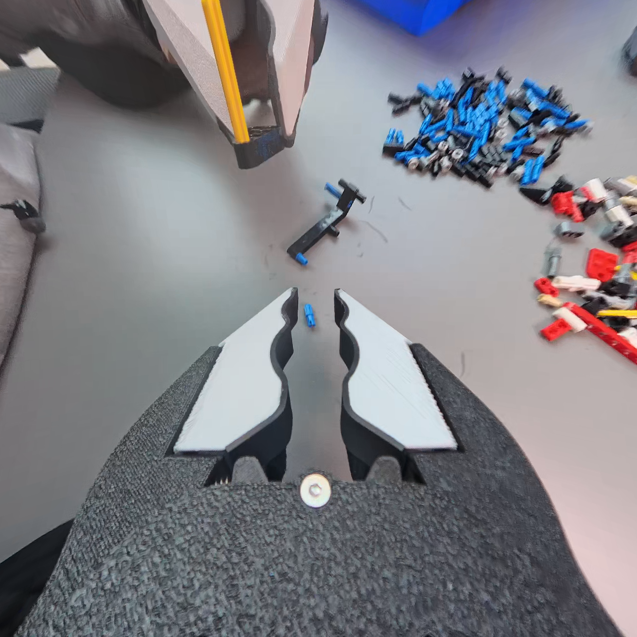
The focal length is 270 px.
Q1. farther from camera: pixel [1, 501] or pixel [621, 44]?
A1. pixel [621, 44]

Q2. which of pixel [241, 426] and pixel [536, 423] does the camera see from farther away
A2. pixel [536, 423]

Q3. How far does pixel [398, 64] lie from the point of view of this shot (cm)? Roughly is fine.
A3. 25 cm

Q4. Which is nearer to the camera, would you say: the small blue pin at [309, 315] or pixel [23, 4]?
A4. the small blue pin at [309, 315]

